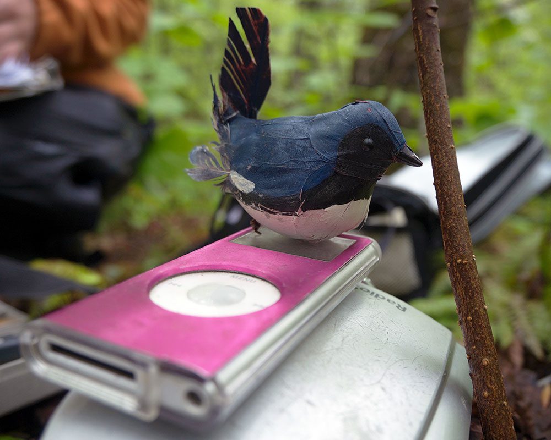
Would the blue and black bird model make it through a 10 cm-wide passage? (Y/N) Y.
